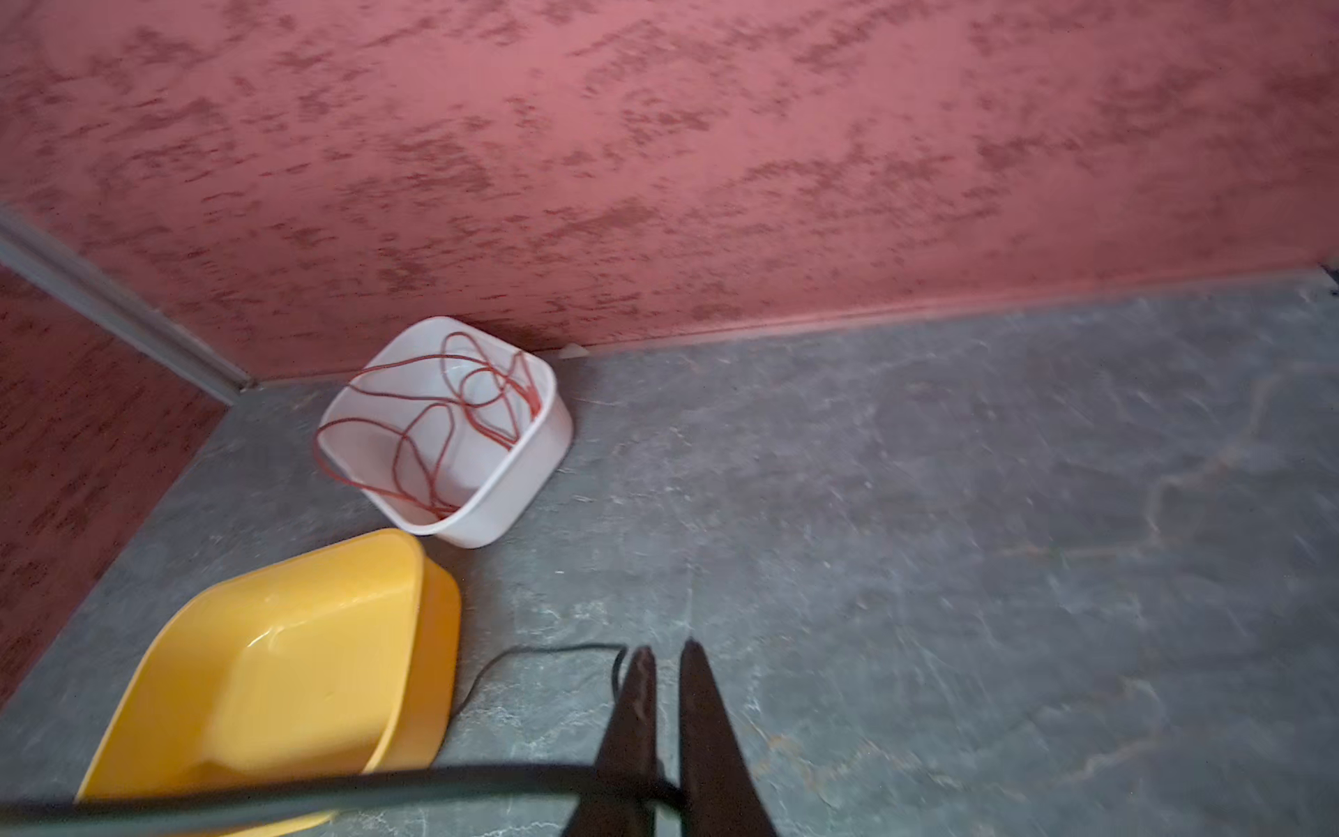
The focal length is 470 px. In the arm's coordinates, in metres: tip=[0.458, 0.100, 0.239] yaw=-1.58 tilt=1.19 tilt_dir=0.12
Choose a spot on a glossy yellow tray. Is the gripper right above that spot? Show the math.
Glossy yellow tray: at (295, 678)
Spot straight below the gripper: (785, 771)
Offset right in the picture ~ -0.377 m
Offset up in the picture ~ 0.068 m
Picture right, in the arm's axes = (cos(yaw), sin(yaw)) = (cos(-1.58), sin(-1.58)) = (-0.009, -1.000)
Picture up, in the arm's axes = (-sin(yaw), cos(yaw)) = (1.000, -0.009)
Move = offset right * picture right + offset up * picture up = -0.377 * (-0.009, -1.000) + 0.068 * (1.000, -0.009) = (0.071, 0.376) m
Goal = tip + move = (0.458, 0.100) + (0.071, 0.376) = (0.529, 0.476) m
Distance to move = sqrt(0.071**2 + 0.376**2) = 0.383 m
Lined up (within 0.02 m)? 0.383 >= 0.02, so no
